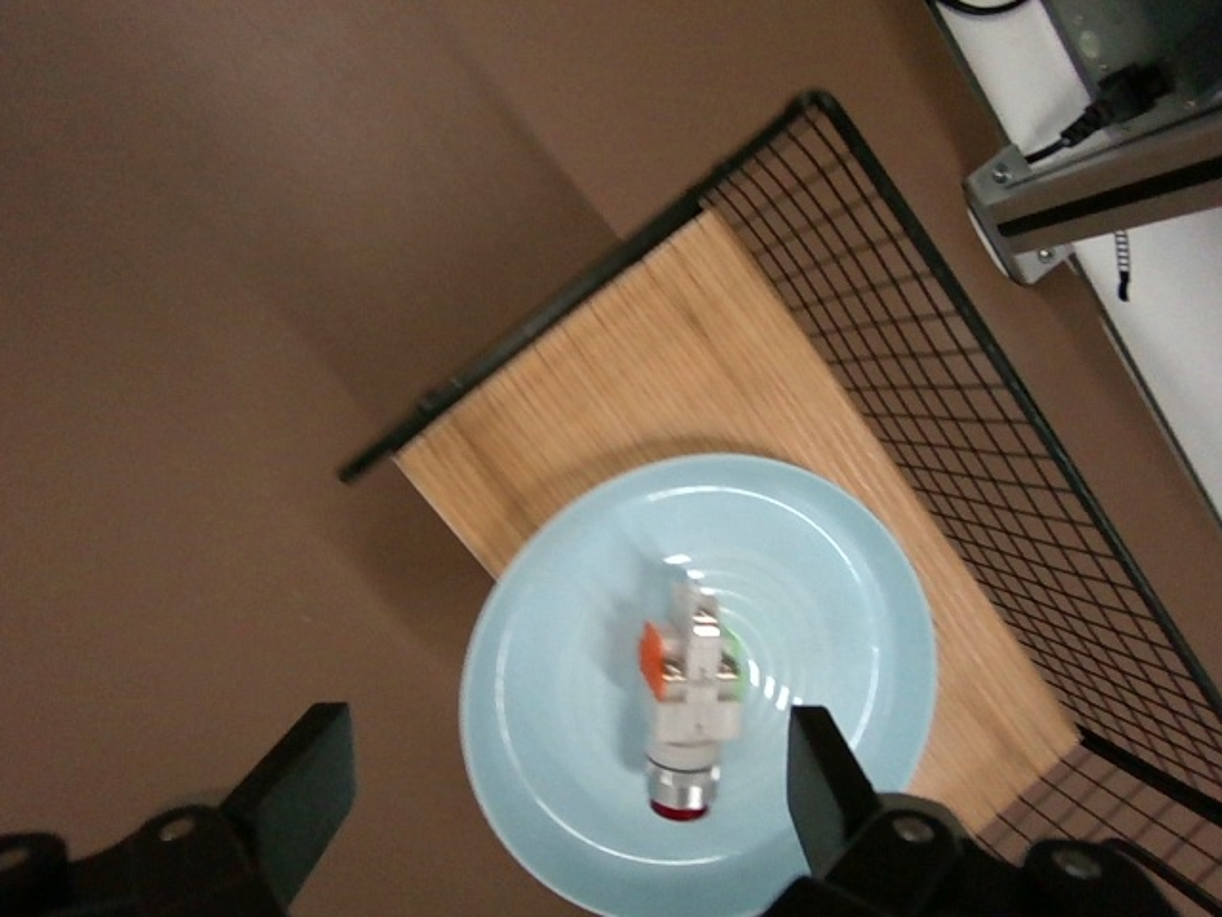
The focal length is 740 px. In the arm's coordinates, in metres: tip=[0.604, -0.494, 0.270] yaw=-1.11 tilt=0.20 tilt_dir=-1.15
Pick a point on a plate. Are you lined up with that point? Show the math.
Plate: at (816, 587)
Going straight down, the gripper lands at: (531, 609)
Offset right in the picture ≈ 0.113 m
Offset up in the picture ≈ 0.001 m
Picture right, in the arm's axes = (cos(yaw), sin(yaw)) = (cos(-1.11), sin(-1.11)) = (0.445, -0.896)
Picture up, in the arm's axes = (-sin(yaw), cos(yaw)) = (0.896, 0.445)
Move = offset right · picture right + offset up · picture up = 0.113 · (0.445, -0.896) + 0.001 · (0.896, 0.445) = (0.051, -0.101) m
Goal = tip + move = (0.604, -0.494) + (0.051, -0.101) = (0.655, -0.595) m
Length of the move = √(0.051² + (-0.101)²) = 0.113 m
Lined up (within 0.02 m)? 0.113 ≥ 0.02, so no
